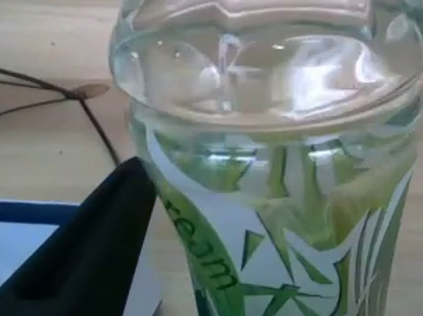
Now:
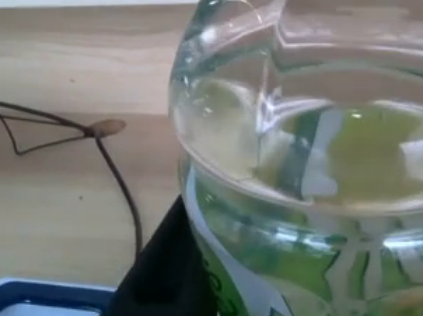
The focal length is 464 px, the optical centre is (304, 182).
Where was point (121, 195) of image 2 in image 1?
[103, 148]
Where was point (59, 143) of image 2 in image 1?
[39, 105]
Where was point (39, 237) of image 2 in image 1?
[15, 187]
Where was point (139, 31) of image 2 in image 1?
out of view
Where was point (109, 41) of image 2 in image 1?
out of view
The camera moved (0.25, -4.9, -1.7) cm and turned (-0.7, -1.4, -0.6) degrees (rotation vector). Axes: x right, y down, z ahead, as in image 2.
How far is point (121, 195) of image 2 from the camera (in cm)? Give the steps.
In image 1: (103, 148)
Lens distortion: small
Corrected for the turn = (103, 148) rotated by (0.7, 1.4, 0.6) degrees = (117, 141)
Parallax in y = 141 − 195 = -54 px
Pixels from centre = 141 − 182 = -41 px
Depth = (focal length × move down − pixels from centre × move ahead) ÷ parallax = (464 × (-4.9) − (-41) × (-1.7)) ÷ (-54) = (-2273.6 − 69.7) ÷ (-54) = -2343.3 ÷ (-54) = 43.4 cm
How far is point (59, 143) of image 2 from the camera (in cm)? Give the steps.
In image 1: (39, 105)
Lens distortion: small
Corrected for the turn = (39, 105) rotated by (0.7, 1.4, 0.6) degrees = (54, 98)
Parallax in y = 98 − 143 = -45 px
Pixels from centre = 98 − 182 = -84 px
Depth = (focal length × move down − pixels from centre × move ahead) ÷ parallax = (464 × (-4.9) − (-84) × (-1.7)) ÷ (-45) = (-2273.6 − 142.8) ÷ (-45) = -2416.4 ÷ (-45) = 53.7 cm
